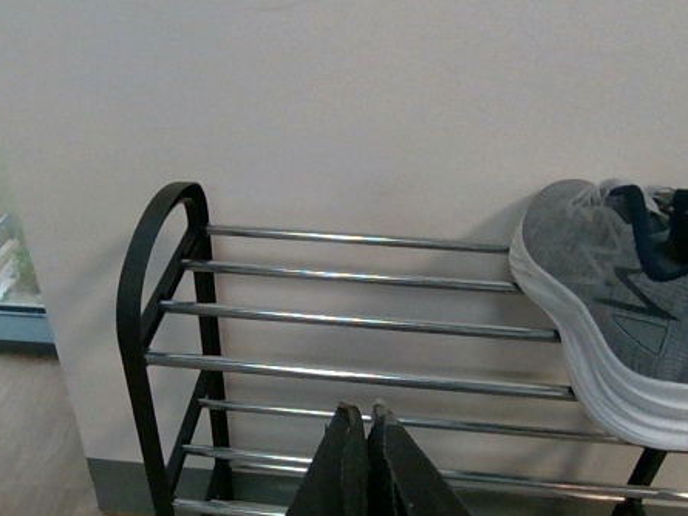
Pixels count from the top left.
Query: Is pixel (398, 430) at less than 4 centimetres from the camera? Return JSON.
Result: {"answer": false}
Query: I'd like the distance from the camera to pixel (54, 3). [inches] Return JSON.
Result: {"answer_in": 18.1}
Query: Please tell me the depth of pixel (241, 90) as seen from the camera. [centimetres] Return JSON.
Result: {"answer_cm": 48.5}
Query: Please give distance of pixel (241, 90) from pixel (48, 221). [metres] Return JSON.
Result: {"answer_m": 0.230}
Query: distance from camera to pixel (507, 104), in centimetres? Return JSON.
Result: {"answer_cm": 47.9}
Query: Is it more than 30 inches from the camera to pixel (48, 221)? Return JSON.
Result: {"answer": false}
